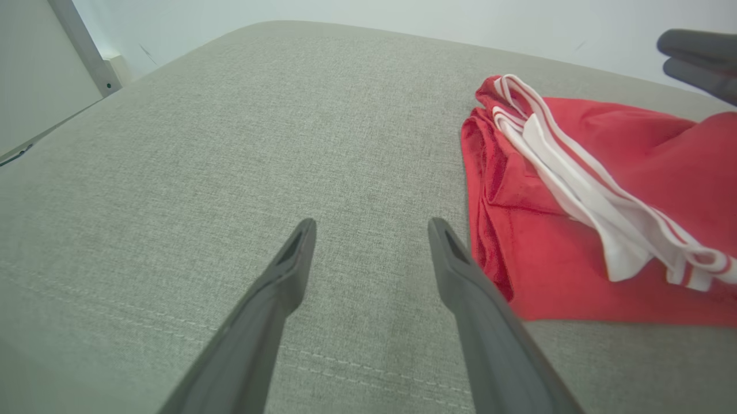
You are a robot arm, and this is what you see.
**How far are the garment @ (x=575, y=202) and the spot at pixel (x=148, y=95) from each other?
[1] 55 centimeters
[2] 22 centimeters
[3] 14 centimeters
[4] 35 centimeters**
4

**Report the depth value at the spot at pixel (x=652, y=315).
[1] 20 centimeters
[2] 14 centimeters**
2

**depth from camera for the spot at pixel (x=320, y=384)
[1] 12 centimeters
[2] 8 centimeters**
1

